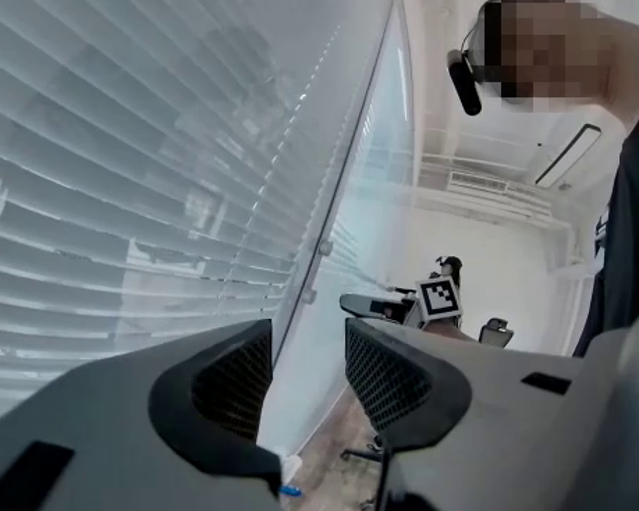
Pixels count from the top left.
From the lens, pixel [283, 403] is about 56.3 cm away.
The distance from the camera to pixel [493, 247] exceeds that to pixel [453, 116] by 99.8 cm.
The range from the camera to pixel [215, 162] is 18.5 cm.
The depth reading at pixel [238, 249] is 25.6 cm.
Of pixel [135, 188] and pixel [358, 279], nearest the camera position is pixel [135, 188].
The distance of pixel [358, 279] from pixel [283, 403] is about 54.1 cm.
